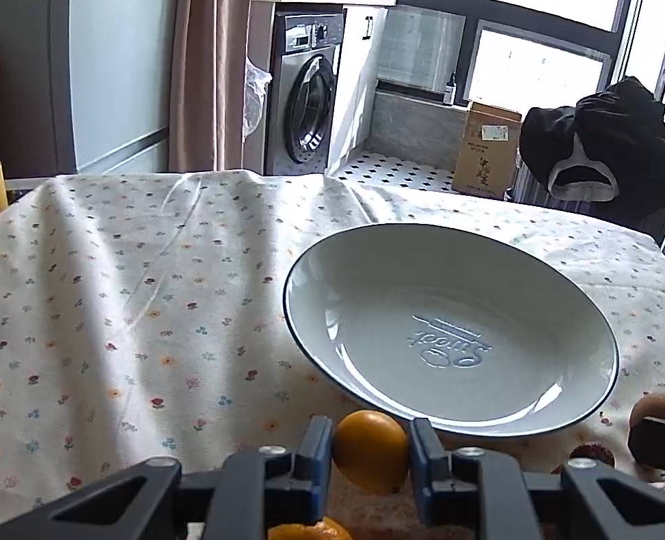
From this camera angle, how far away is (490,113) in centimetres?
230.1

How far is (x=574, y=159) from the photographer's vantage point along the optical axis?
1117mm

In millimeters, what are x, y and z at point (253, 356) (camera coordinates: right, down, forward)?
(-46, 49, 288)

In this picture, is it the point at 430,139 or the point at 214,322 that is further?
the point at 430,139

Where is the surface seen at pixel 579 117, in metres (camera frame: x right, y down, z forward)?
(0.600, -0.388, 1.112)

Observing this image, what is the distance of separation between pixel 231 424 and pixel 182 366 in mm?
52

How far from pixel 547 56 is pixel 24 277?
2.773 m

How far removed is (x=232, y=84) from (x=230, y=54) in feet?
0.268

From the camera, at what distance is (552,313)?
324 mm

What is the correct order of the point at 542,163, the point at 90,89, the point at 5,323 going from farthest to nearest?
the point at 542,163
the point at 90,89
the point at 5,323

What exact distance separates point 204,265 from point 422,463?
291 mm

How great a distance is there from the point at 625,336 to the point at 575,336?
0.083 m

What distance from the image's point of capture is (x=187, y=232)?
41.1cm

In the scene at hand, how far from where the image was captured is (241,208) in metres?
0.451

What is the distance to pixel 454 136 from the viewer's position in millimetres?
2616

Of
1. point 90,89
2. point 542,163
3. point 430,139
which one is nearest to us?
point 90,89

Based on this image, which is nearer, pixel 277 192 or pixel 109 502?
pixel 109 502

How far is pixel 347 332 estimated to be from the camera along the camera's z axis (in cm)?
30.5

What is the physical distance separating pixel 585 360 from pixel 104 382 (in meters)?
0.276

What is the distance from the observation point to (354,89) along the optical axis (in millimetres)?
2370

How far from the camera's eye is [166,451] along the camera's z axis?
227mm

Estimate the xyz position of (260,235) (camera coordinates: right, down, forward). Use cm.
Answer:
(-5.7, -2.7, 40.0)

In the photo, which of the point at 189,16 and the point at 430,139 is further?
the point at 430,139
